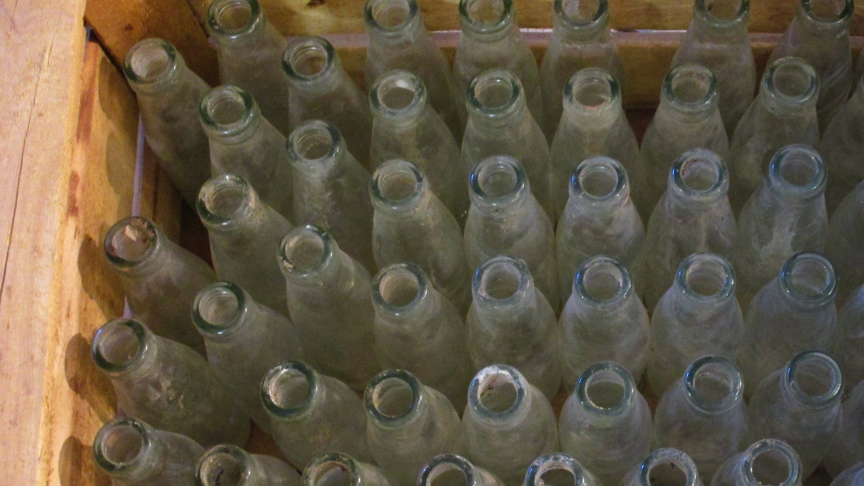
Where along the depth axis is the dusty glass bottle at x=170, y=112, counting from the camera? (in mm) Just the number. 792
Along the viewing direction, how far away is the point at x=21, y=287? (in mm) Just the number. 682
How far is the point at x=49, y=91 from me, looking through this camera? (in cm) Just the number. 71.0
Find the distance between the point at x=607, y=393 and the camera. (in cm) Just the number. 68.8
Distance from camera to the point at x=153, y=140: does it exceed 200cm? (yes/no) no
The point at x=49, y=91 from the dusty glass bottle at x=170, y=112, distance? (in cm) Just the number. 8.8
